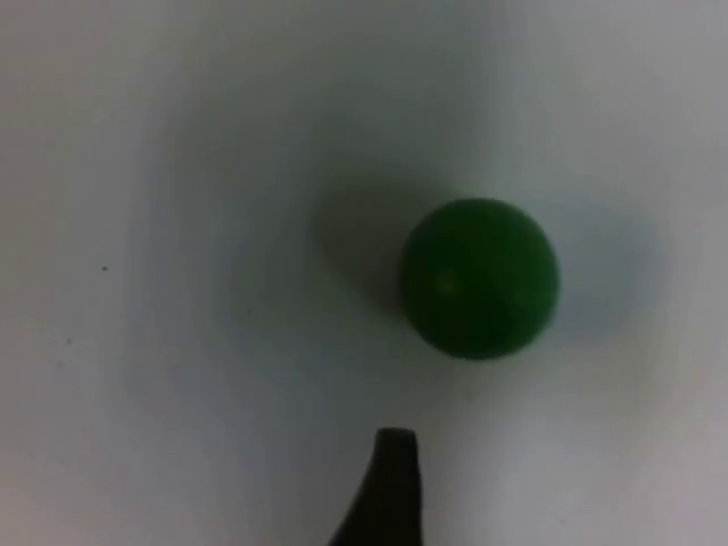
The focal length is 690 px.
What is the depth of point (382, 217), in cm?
21.2
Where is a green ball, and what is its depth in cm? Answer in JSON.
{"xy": [479, 267], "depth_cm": 17.0}
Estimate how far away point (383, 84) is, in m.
0.212
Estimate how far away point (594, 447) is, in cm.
20.8
